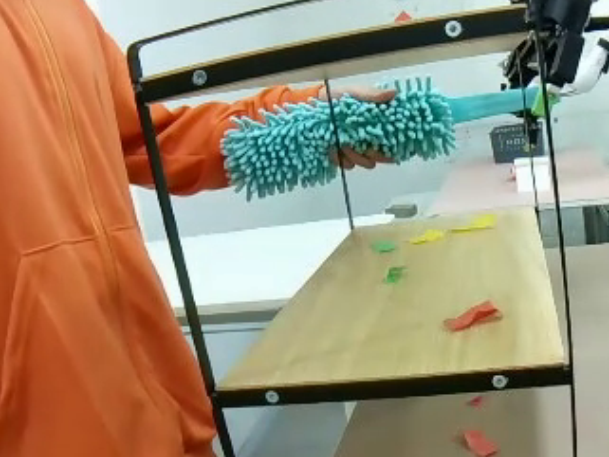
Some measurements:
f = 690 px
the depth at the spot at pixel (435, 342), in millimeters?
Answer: approx. 389 mm
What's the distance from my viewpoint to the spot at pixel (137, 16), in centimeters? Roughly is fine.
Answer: approx. 216 cm
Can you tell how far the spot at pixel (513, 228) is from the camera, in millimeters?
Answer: approx. 616 mm
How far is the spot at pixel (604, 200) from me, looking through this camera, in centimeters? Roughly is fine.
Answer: approx. 177 cm
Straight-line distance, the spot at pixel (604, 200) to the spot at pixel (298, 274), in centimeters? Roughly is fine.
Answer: approx. 99 cm
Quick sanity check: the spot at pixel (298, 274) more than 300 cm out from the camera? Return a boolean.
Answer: false
